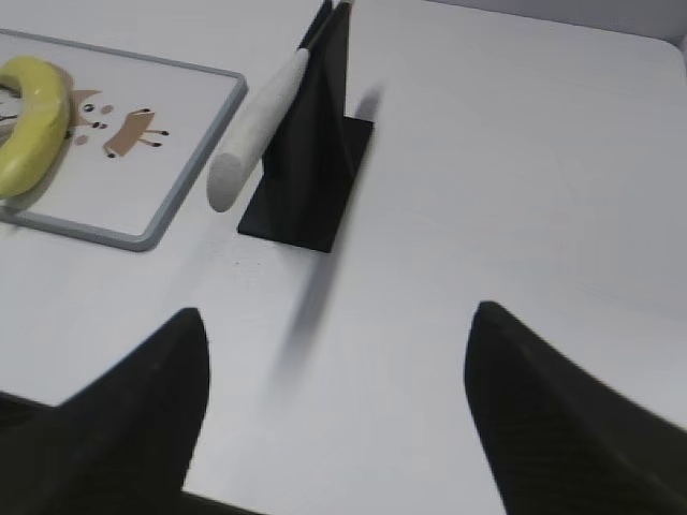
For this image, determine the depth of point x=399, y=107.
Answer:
52.0 cm
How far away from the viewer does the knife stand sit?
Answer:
39.9 cm
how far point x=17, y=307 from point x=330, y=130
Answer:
26.2 cm
